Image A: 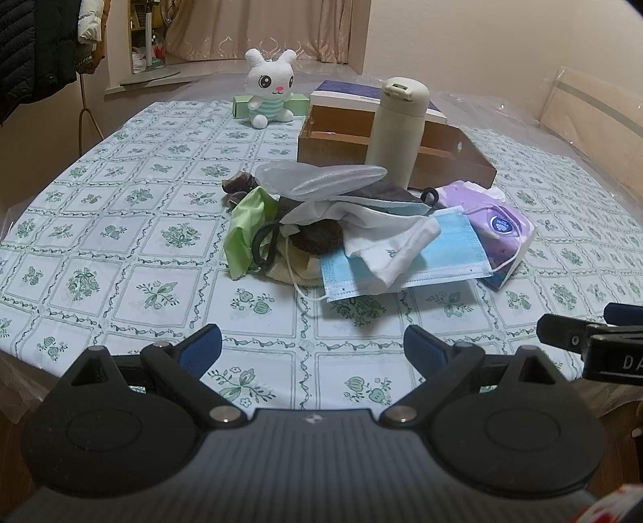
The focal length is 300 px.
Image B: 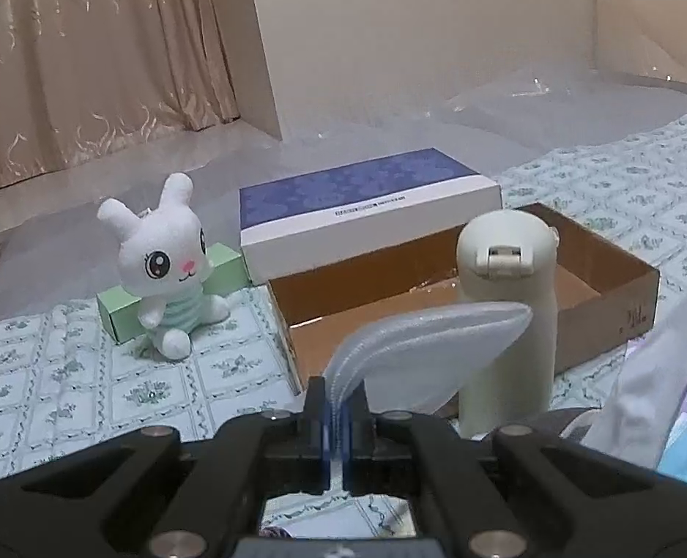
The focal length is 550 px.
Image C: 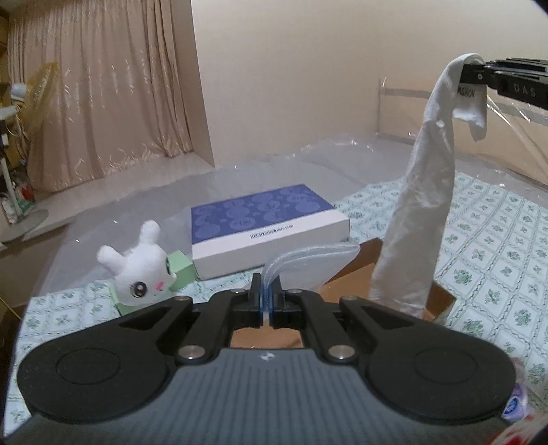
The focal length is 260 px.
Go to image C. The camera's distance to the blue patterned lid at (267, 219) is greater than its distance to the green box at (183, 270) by 0.107 m.
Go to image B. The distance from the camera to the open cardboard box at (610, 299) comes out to 0.433 m.
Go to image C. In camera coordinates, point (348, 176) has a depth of 0.944 m.
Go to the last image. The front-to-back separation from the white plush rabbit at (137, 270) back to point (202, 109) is 0.846 m.
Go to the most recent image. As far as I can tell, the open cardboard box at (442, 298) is 0.322 m from the camera.
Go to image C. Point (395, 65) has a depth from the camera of 1.401 m.
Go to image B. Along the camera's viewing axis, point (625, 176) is 0.792 m out.
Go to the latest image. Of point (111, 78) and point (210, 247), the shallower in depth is point (210, 247).
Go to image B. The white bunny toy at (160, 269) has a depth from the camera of 0.544 m.
